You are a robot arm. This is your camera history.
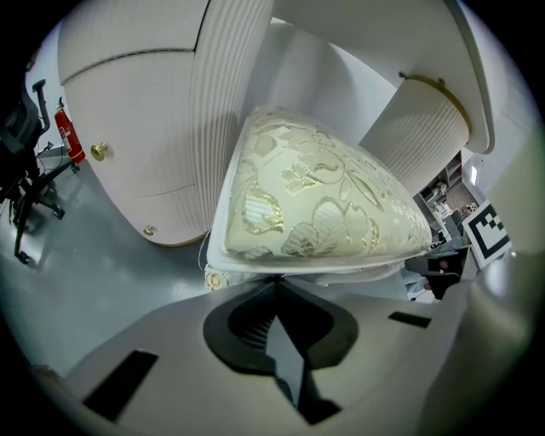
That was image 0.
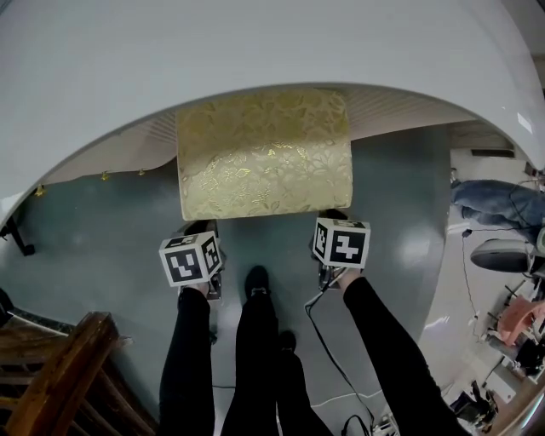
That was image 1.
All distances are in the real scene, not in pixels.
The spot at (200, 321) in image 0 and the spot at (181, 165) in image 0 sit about twenty-seven centimetres from each other.
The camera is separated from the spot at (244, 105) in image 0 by twenty-four centimetres.
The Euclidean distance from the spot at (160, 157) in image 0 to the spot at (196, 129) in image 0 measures eight centimetres.
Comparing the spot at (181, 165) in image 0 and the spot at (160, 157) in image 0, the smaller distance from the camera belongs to the spot at (160, 157) in image 0.
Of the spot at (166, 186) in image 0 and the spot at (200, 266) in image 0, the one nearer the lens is the spot at (166, 186) in image 0.
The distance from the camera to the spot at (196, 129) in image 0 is eighteen centimetres.
